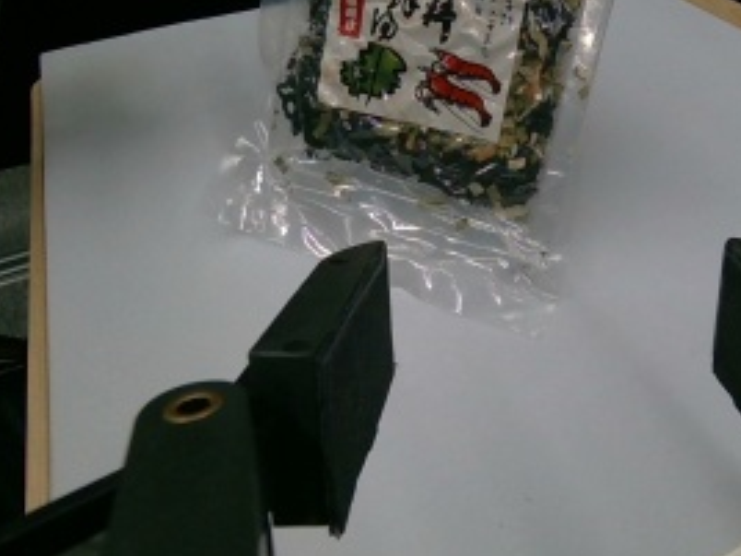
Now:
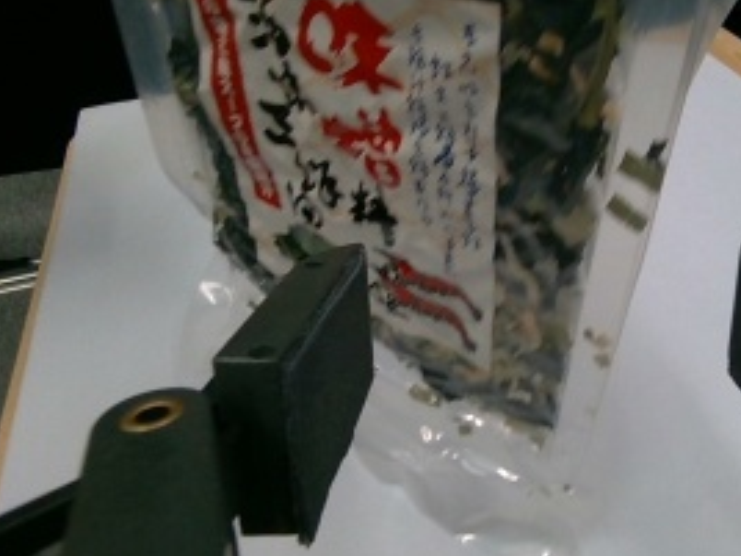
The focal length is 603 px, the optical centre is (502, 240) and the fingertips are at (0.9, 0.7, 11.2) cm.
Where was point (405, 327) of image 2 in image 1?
[435, 122]
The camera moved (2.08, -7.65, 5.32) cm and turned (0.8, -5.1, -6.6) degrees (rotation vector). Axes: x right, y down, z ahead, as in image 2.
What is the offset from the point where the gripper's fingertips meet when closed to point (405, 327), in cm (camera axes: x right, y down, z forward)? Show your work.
Same point in image 1: (435, 122)
Lens distortion: small
With the camera's turn undone = (435, 122) rotated by (-0.8, 5.1, 6.6) degrees = (502, 127)
Shift in y = 127 − 327 = -200 px
Pixels from centre = 127 − 240 = -113 px
Depth = (focal length × move down − pixels from centre × move ahead) ÷ shift = (603 × (-7.65) − (-113) × 5.32) ÷ (-200) = (-4612.95 − (-601.16)) ÷ (-200) = -4011.79 ÷ (-200) = 20.1 cm
Right of the camera = (x − centre x) × depth ÷ focal length = (405 − 502) × 20.1 ÷ 603 = -3.2 cm
Down from the camera = (y − centre y) × depth ÷ focal length = (327 − 240) × 20.1 ÷ 603 = 2.9 cm
Offset = (right, down, depth) − fingertips = (-3.2, 2.9, 20.1) − (0.9, 0.7, 11.2) = (-4.1, 2.2, 8.9) cm
Would the fingertips close on that exact spot? no
